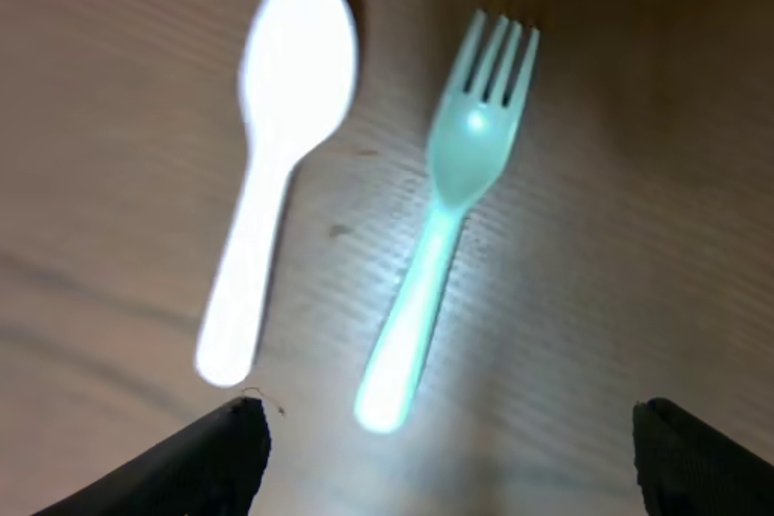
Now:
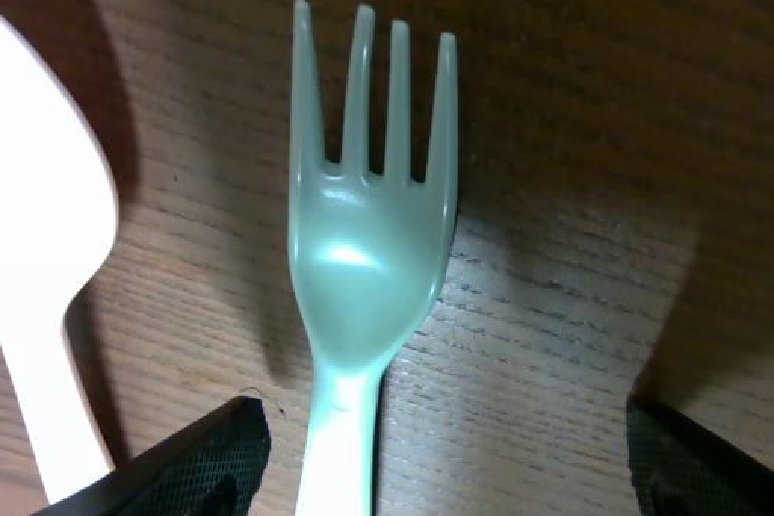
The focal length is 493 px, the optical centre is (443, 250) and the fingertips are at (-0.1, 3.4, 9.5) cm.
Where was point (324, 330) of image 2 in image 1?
[444, 178]
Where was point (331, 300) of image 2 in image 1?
[448, 162]
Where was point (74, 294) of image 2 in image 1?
[306, 150]
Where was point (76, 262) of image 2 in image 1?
[313, 128]
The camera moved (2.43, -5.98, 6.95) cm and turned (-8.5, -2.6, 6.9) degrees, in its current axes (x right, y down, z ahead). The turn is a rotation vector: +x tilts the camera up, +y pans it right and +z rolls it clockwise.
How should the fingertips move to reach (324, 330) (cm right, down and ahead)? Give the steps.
Match in image 1: (444, 178)
Lens distortion: small
With the camera's turn undone = (444, 178) rotated by (8.5, 2.6, -6.9) degrees = (453, 100)
Parallax in y = 100 − 330 = -230 px
Pixels from centre = 100 − 250 = -150 px
Depth = (focal length × move down − pixels from centre × move ahead) / parallax = (493 × (-5.98) − (-150) × 6.95) / (-230) = (-2948.14 − (-1042.5)) / (-230) = -1905.64 / (-230) = 8.3 cm
Right of the camera = (x − centre x) × depth / focal length = (324 − 443) × 8.3 / 493 = -2.0 cm
Down from the camera = (y − centre y) × depth / focal length = (330 − 250) × 8.3 / 493 = 1.3 cm
From the fingertips = (right, down, depth) − fingertips = (-2.0, 1.3, 8.3) − (-0.1, 3.4, 9.5) = (-1.9, -2.1, -1.2) cm
Between the fingers? no
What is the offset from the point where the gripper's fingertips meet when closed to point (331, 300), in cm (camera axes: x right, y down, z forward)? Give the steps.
Match in image 1: (448, 162)
Lens distortion: small
With the camera's turn undone = (448, 162) rotated by (8.5, 2.6, -6.9) degrees = (455, 83)
Parallax in y = 83 − 300 = -217 px
Pixels from centre = 83 − 250 = -167 px
Depth = (focal length × move down − pixels from centre × move ahead) / parallax = (493 × (-5.98) − (-167) × 6.95) / (-217) = (-2948.14 − (-1160.65)) / (-217) = -1787.49 / (-217) = 8.2 cm
Right of the camera = (x − centre x) × depth / focal length = (331 − 443) × 8.2 / 493 = -1.9 cm
Down from the camera = (y − centre y) × depth / focal length = (300 − 250) × 8.2 / 493 = 0.8 cm
From the fingertips = (right, down, depth) − fingertips = (-1.9, 0.8, 8.2) − (-0.1, 3.4, 9.5) = (-1.8, -2.6, -1.3) cm
Between the fingers? no
